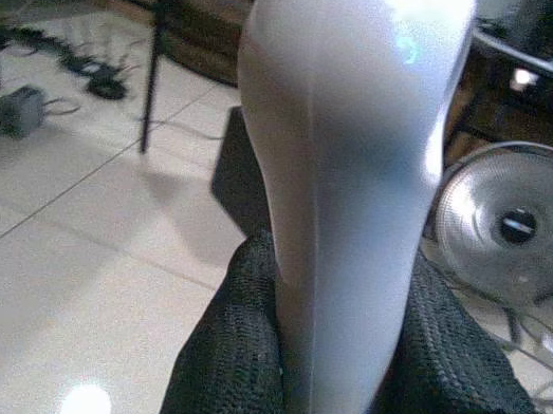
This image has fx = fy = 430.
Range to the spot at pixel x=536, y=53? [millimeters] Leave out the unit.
1155
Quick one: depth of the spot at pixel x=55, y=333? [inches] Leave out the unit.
31.0
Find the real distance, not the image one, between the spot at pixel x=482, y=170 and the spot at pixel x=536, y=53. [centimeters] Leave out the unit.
39.5
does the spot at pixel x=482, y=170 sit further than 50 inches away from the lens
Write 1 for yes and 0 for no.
0
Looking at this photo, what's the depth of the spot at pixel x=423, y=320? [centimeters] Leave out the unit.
6.3
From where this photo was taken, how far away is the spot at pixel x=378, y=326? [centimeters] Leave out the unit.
5.9
